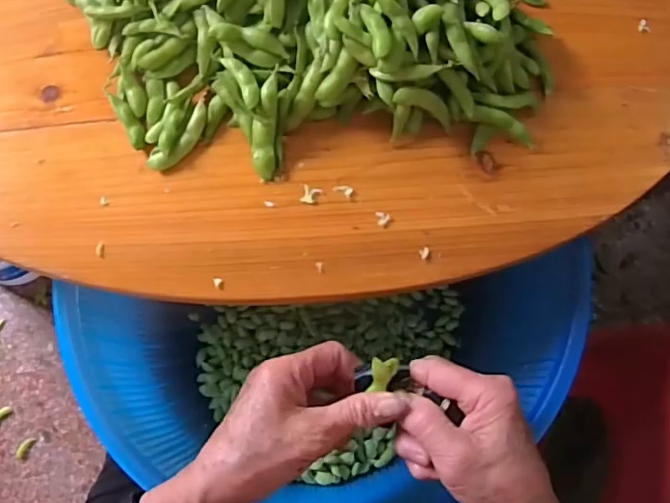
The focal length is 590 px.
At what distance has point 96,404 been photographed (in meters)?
0.396

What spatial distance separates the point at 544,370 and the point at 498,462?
143mm

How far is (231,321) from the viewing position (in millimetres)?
556

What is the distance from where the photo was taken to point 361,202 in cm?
38.9

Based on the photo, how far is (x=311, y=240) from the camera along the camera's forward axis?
0.380 m

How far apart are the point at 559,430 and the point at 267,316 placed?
2.708ft

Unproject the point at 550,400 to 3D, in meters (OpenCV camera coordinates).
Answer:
(0.162, 0.109, 0.407)

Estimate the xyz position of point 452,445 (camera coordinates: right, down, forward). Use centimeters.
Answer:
(7.0, 10.8, 31.8)

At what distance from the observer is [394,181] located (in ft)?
1.291

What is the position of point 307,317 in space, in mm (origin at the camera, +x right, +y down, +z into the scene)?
(-25, 62, 561)

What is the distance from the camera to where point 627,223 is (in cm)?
124.7

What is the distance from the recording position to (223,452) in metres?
0.321

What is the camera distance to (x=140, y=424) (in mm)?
420

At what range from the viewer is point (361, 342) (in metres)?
0.552
